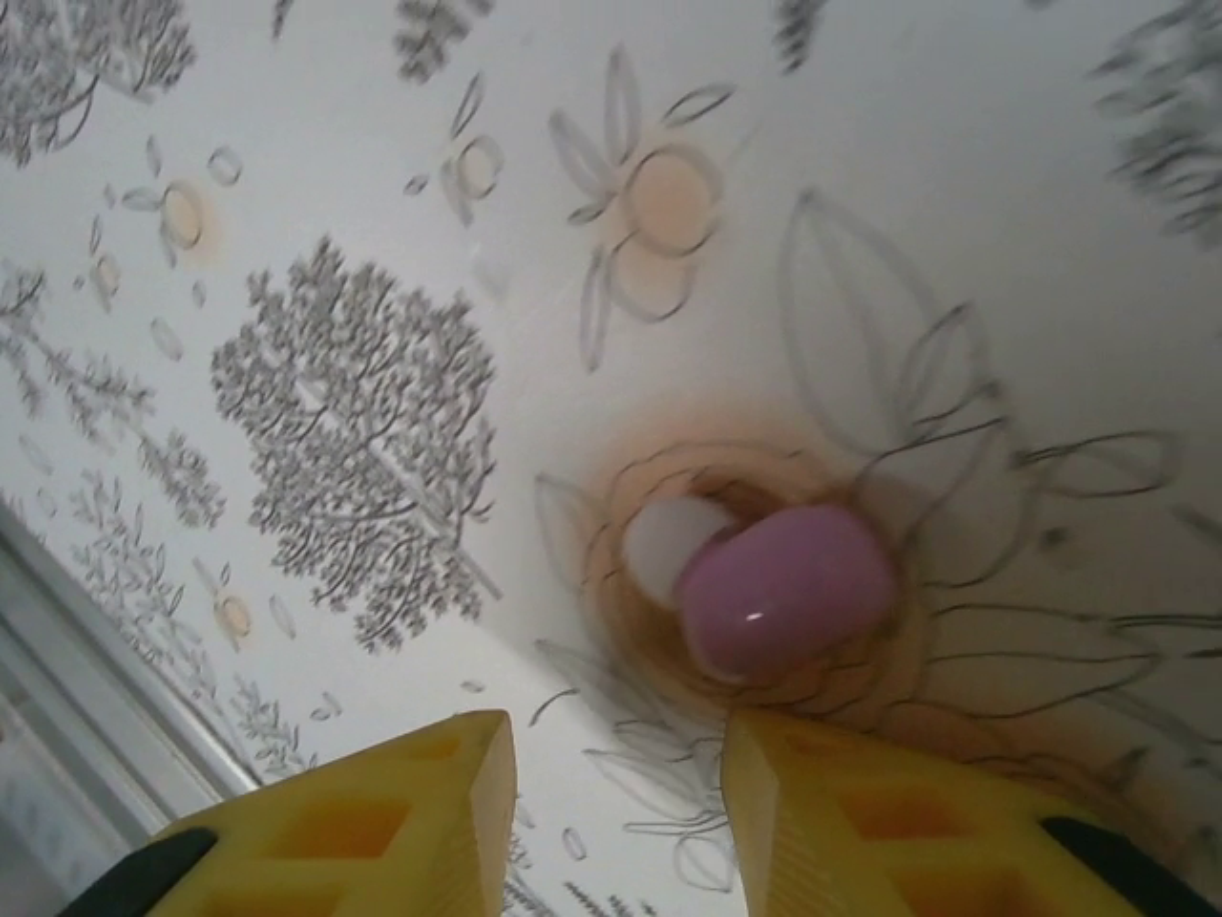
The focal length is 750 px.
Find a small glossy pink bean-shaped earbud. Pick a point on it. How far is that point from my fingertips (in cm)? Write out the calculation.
Where the fingertips would meet: pixel (626, 742), depth ≈ 9.3 cm
Small glossy pink bean-shaped earbud: pixel (766, 593), depth ≈ 7.2 cm
Ahead = object depth − fingertip depth = 7.2 − 9.3 = -2.1 cm
Right of the fingertips ≈ 1.3 cm
Down from the fingertips ≈ -2.2 cm
Straight-line distance = √(ahead² + right² + down²) = √((-2.1)² + 1.3² + (-2.2)²) = 3.3 cm
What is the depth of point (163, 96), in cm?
10.7
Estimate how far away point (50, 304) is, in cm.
13.9
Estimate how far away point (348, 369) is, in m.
0.106
